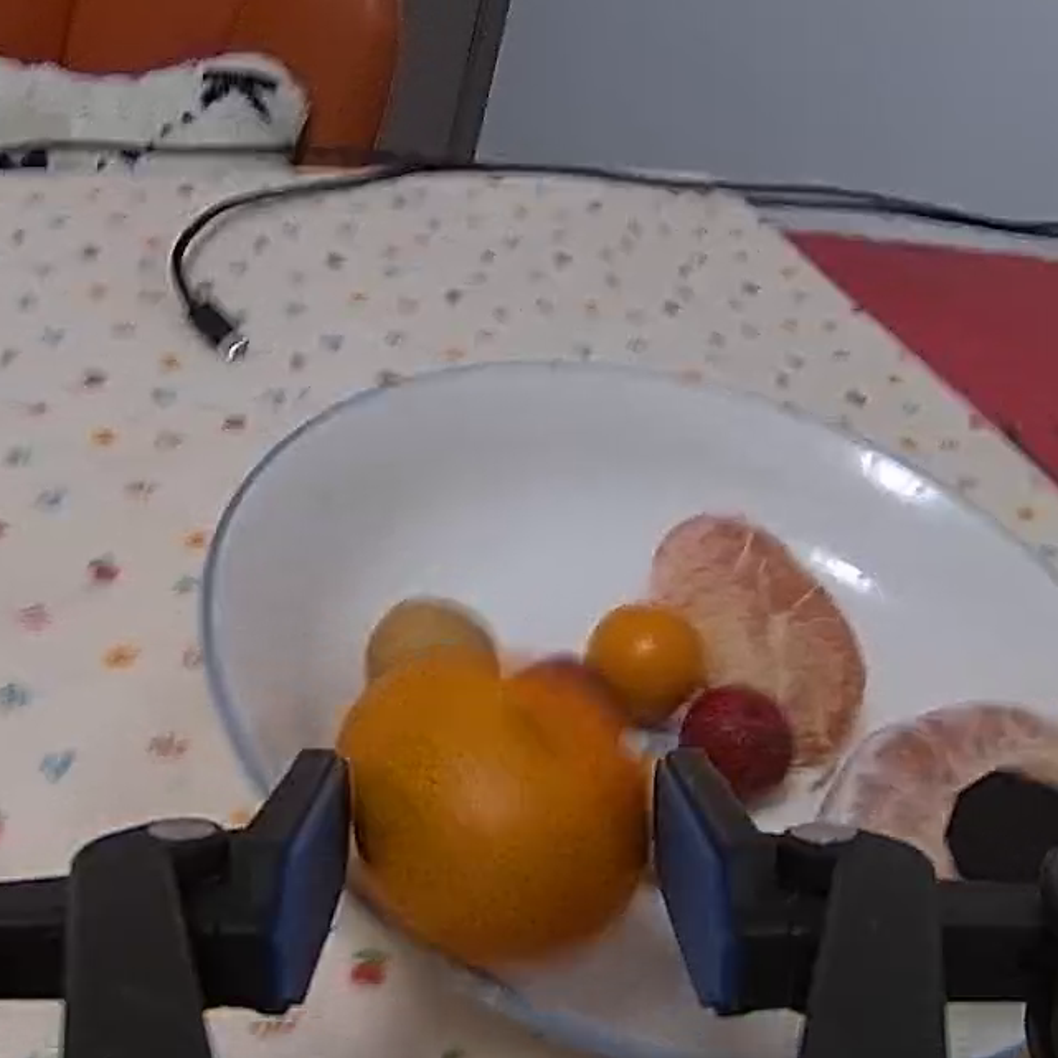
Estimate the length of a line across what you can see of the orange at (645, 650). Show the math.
Actual span ≈ 2.4 cm
Edges: (614, 609), (684, 701)
Span in pixels = √((684 − 614)² + (701 − 609)²) = 116 px
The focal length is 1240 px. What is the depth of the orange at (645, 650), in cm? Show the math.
Distance = focal length × actual span ÷ span in pixels = 1240 × 2.4 ÷ 116 = 25.7 cm
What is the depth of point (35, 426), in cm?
31.1
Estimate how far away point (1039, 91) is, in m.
0.94
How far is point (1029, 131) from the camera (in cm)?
96.0
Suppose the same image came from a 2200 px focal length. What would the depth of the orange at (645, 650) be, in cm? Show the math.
Distance = focal length × actual span ÷ span in pixels = 2200 × 2.4 ÷ 116 = 45.5 cm
